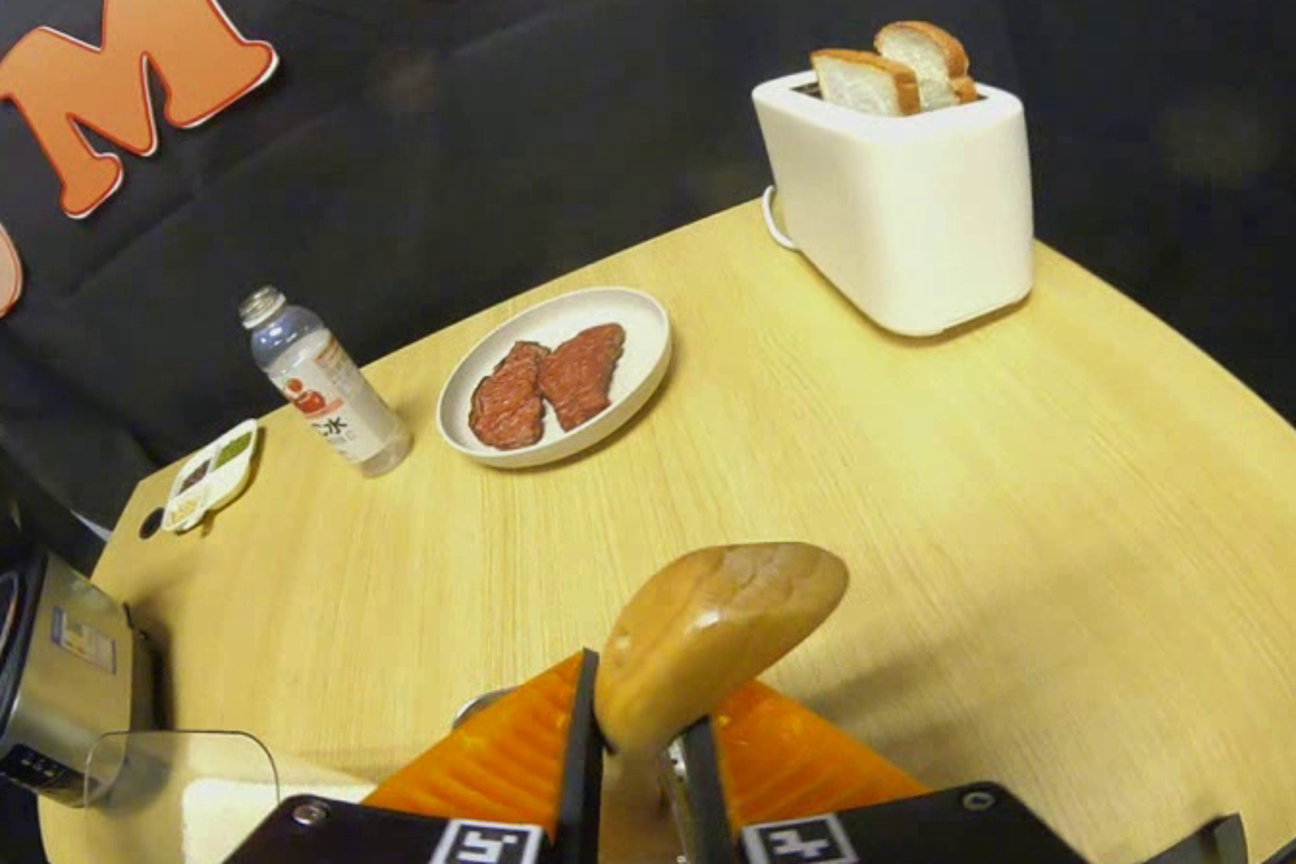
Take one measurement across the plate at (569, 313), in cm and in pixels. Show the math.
Actual span ≈ 22.4 cm
Edges: (441, 436), (671, 322)
Span in the image = sqrt((671 - 441)^2 + (436 - 322)^2) = 257 px
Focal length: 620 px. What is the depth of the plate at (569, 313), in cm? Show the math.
Distance from the camera = focal length * actual span / span in the image = 620 * 22.4 / 257 = 54.0 cm
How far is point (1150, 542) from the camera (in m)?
0.228
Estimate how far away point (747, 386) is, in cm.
44.7
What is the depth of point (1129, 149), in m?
0.527
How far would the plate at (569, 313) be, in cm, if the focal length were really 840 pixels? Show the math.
Distance from the camera = focal length * actual span / span in the image = 840 * 22.4 / 257 = 73.2 cm
